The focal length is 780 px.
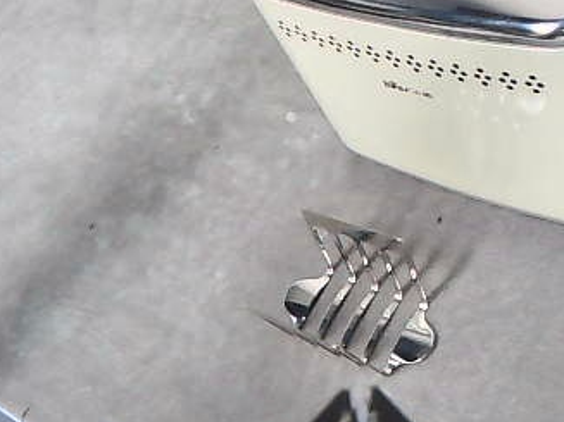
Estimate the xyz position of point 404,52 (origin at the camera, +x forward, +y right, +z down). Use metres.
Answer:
(0.393, 0.062, -0.080)

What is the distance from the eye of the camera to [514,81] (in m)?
0.36

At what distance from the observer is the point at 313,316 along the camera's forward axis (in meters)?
0.52

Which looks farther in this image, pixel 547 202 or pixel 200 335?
pixel 200 335

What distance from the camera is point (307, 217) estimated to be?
559mm

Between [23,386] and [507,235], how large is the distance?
37.5 cm

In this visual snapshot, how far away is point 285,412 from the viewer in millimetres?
490

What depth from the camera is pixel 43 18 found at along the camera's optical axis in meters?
0.87

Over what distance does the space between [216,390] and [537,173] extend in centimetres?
25.4

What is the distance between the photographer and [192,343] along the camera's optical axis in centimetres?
55.2

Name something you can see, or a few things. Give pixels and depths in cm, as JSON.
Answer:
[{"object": "rack", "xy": [363, 293], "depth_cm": 50.9}]

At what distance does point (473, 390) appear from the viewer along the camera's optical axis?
0.44 m

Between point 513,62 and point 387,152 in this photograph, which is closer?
point 513,62

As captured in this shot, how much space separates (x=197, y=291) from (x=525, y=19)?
32.8cm

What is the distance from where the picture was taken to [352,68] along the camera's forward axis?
0.44 meters

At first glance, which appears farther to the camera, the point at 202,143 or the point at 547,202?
the point at 202,143

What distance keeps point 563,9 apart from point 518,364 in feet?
0.69

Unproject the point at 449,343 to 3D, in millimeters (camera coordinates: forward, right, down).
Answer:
(464, 102, 81)
